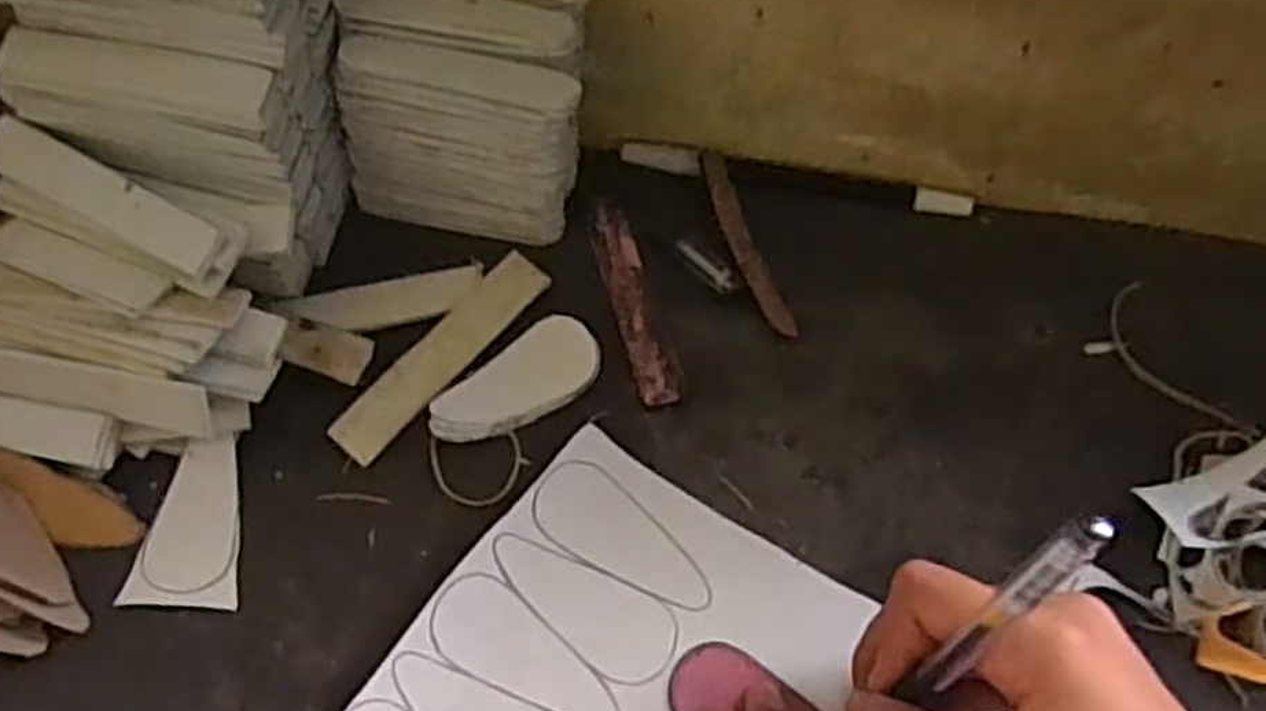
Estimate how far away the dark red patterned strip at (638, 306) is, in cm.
42.3
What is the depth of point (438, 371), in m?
0.408
